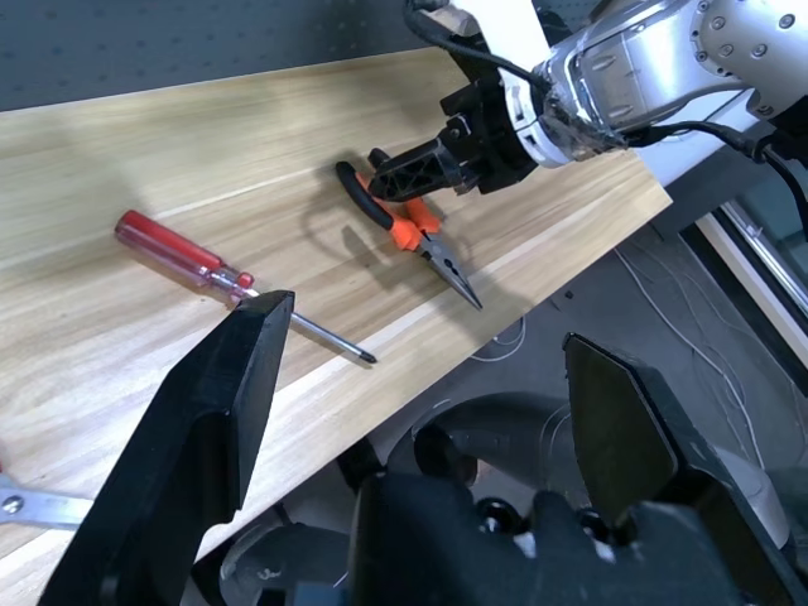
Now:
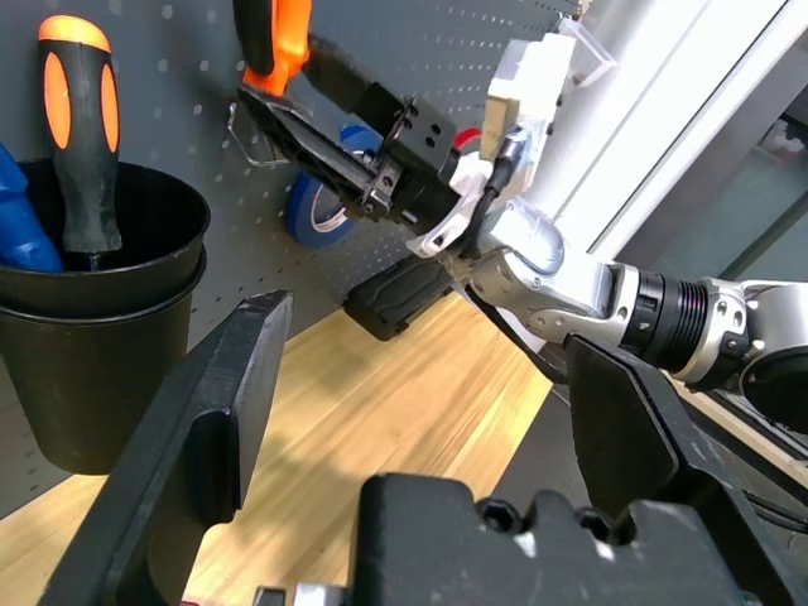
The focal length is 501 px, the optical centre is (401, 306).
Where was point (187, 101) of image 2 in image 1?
out of view
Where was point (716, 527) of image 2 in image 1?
on the gripper
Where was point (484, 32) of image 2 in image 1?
out of view
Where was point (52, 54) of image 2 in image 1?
out of view
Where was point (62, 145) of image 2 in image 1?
out of view
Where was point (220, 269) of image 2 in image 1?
out of view
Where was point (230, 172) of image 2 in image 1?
out of view
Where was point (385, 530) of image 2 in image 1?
on the gripper
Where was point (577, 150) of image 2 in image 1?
out of view
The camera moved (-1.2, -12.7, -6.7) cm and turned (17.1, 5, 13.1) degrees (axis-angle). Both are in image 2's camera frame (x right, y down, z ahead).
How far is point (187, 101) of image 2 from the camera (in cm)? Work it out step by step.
Match in image 1: out of view, so can't triangulate
Estimated depth ≈ 26.6 cm
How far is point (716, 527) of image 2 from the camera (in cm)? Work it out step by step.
Match in image 1: it moves with the camera, so can't triangulate
Estimated depth ≈ 7.4 cm
